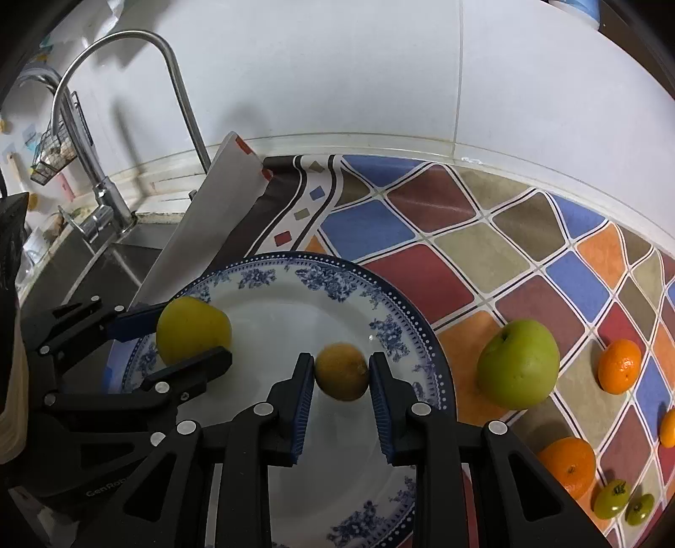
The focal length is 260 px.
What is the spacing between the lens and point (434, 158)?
218mm

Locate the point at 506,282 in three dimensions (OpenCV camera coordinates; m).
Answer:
(0.130, -0.007, 0.176)

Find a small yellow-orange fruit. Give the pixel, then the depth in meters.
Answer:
[343,371], 0.104 meters

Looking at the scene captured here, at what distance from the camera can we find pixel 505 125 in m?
0.173

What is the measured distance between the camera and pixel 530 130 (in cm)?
16.4

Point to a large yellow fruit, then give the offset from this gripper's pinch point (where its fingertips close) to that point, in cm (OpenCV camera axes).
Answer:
(192, 329), offset (-8.2, -1.5, -0.5)

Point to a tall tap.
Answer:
(181, 92)

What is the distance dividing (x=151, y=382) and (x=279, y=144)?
273 mm

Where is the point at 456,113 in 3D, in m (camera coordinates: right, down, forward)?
(0.108, -0.166, 0.184)

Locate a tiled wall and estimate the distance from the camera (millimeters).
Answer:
(422, 76), 166 millimeters

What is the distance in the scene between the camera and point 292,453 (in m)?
0.061

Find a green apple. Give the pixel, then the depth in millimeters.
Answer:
(518, 363), 98 millimeters

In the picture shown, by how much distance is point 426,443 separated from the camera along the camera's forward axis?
60 millimetres

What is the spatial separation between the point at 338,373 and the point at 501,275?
157mm

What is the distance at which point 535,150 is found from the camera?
0.581 feet

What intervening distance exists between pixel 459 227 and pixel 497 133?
0.108m

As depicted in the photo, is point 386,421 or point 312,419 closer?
point 386,421

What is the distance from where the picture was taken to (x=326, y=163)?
0.770 ft

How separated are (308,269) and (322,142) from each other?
159 mm

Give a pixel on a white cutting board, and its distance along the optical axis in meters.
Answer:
(211, 211), 0.209 meters

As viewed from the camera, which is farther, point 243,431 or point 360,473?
point 360,473

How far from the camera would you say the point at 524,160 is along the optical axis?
7.56 inches

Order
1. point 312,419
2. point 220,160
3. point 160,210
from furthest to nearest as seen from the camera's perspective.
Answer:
point 160,210, point 220,160, point 312,419
